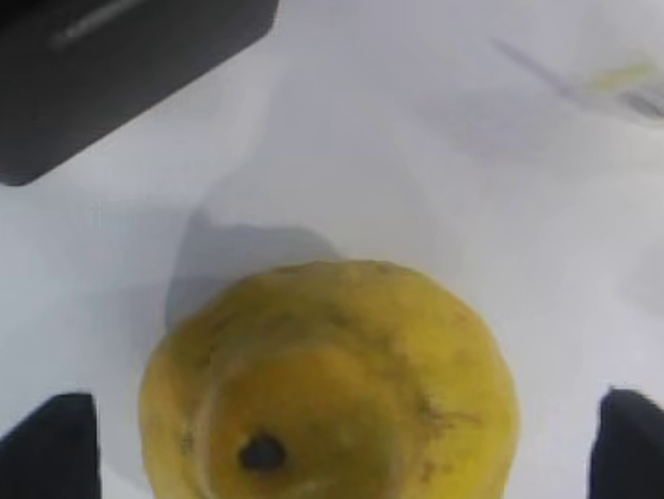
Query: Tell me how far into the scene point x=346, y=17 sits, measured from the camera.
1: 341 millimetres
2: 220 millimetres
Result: 2: 220 millimetres
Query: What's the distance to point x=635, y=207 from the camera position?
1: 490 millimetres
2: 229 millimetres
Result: 2: 229 millimetres
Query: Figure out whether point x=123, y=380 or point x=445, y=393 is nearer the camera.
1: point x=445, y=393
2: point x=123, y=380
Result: 1: point x=445, y=393
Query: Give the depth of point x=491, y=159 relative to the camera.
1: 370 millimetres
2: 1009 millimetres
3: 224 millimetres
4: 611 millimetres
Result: 3: 224 millimetres
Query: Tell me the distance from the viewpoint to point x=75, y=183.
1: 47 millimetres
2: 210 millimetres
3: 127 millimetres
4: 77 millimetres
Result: 2: 210 millimetres
